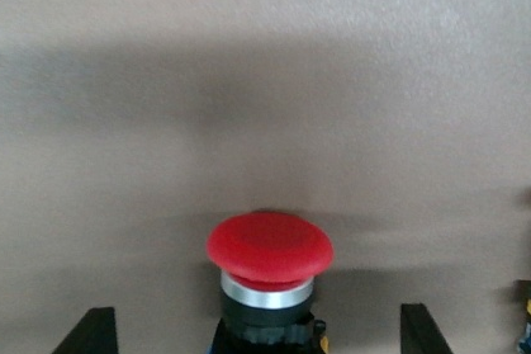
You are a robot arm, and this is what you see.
how far is the hand from the red cap at the finger tips
0.032m
